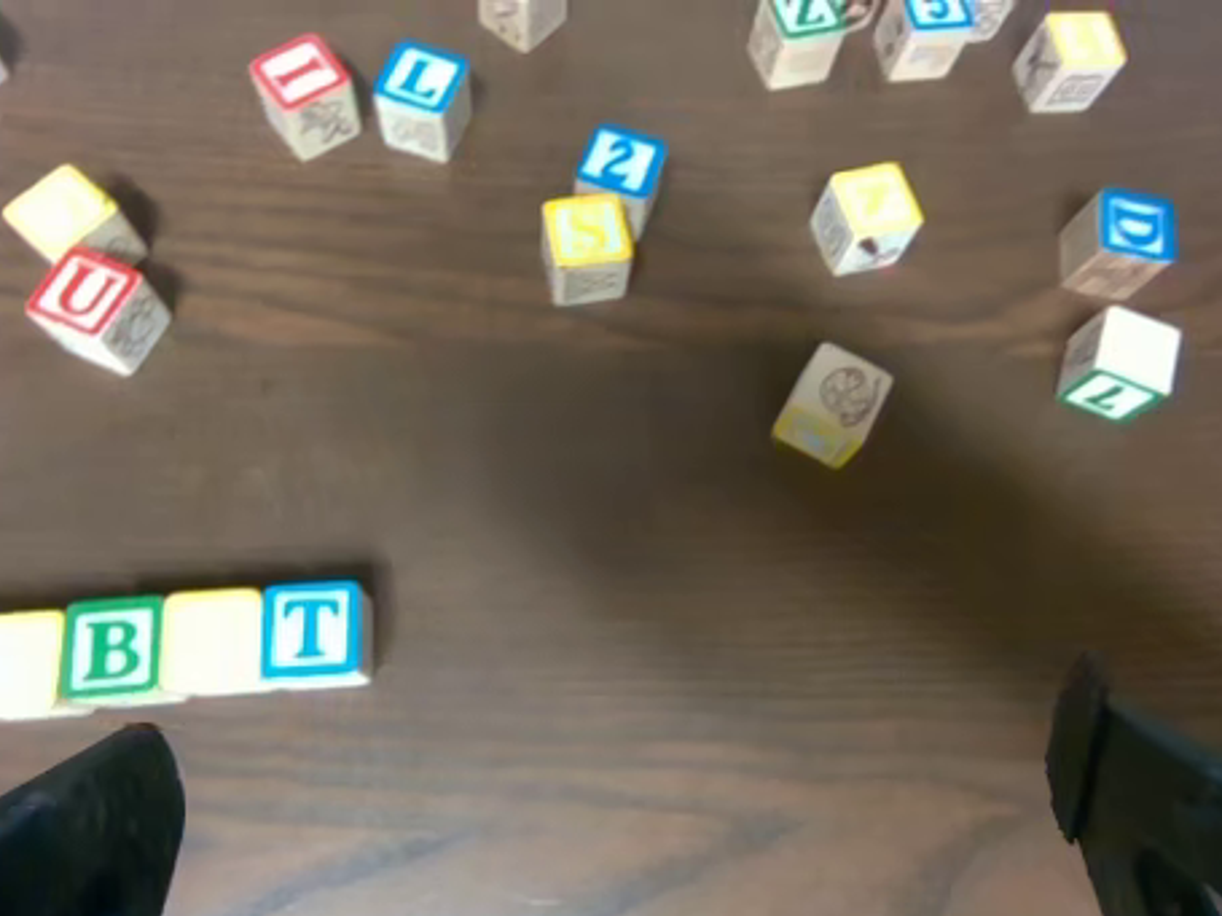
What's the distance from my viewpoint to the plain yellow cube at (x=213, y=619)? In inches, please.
About 10.8 in
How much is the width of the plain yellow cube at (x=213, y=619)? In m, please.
About 0.030 m
